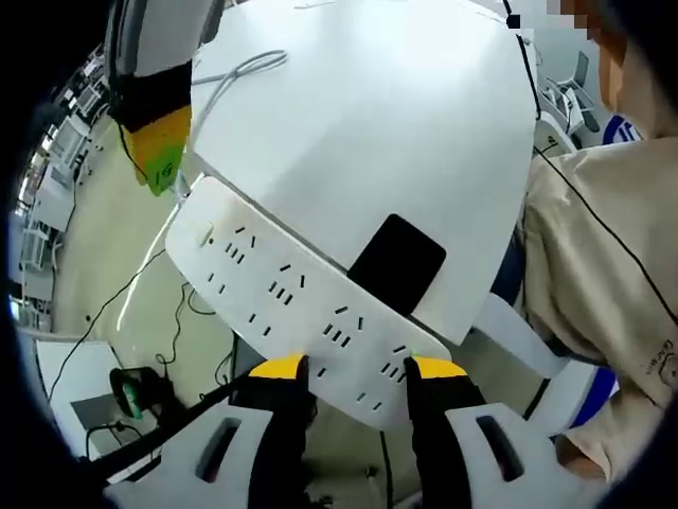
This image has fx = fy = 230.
Estimate depth: the black bracket located at column 397, row 265. I need it in centimetres.
Answer:
14.5
is the table located at column 403, row 127 further away than 28 cm from cam
Answer:
No
What depth does the camera see the strip located at column 302, row 308 at? I need it in centimetres.
Answer:
12.5
